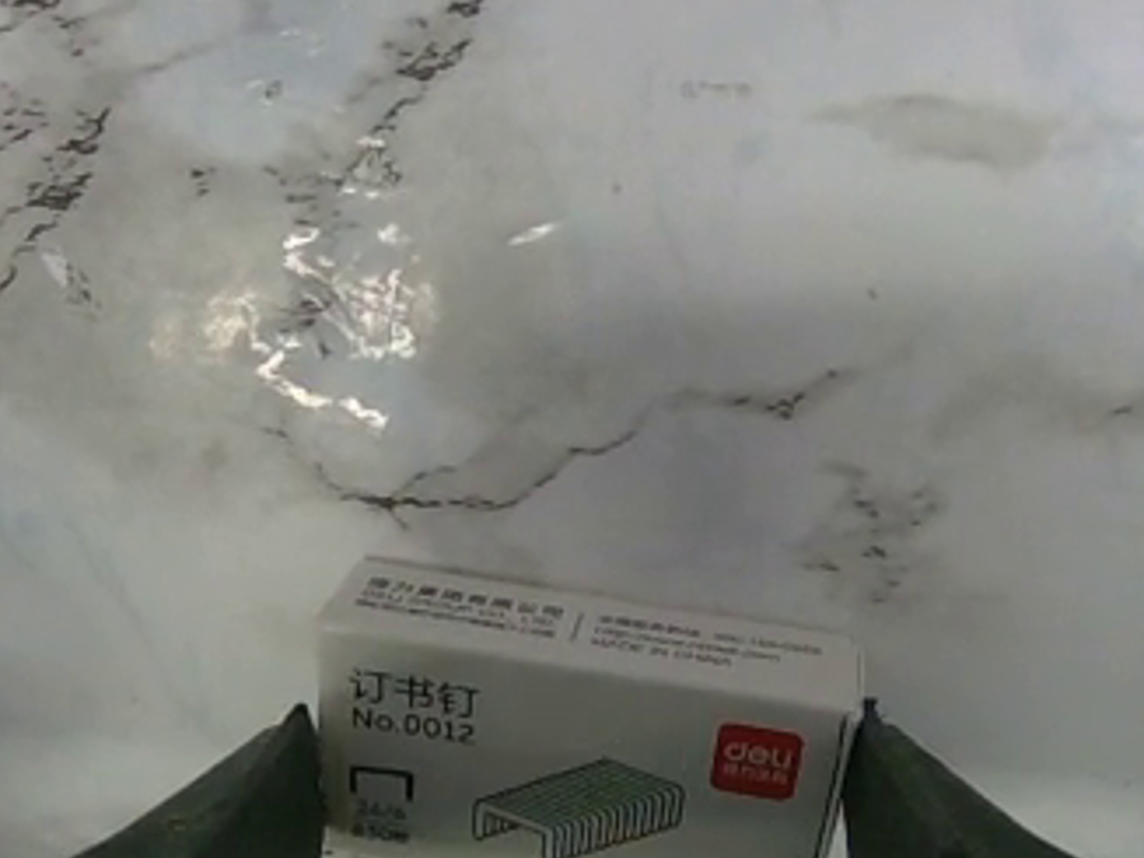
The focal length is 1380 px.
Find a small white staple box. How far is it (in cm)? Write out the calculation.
Position in the image: (596, 747)
Edge pixels: (320, 700), (837, 786)
Size in the image = sqrt((837 - 320)**2 + (786 - 700)**2) = 524 px
Real size ~ 5.3 cm
Depth = focal length * real size / size in the image = 1380 * 5.3 / 524 = 14.0 cm
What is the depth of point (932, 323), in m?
0.13
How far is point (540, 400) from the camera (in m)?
0.14
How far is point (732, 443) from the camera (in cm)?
13.9
